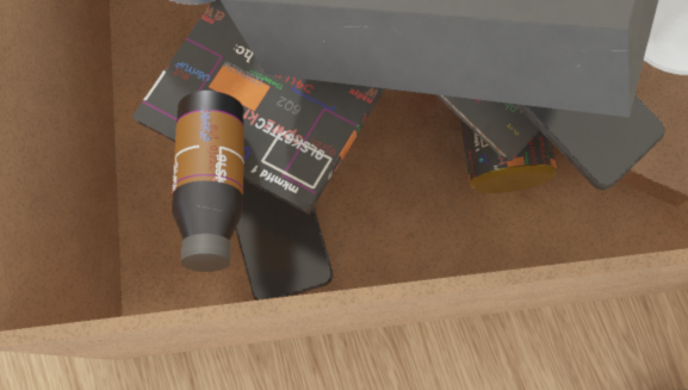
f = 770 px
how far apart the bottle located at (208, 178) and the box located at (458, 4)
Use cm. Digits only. 19.0
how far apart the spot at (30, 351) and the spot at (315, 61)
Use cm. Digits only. 25.4
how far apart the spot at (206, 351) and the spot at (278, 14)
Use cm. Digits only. 31.5
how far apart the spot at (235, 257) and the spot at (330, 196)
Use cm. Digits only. 9.8
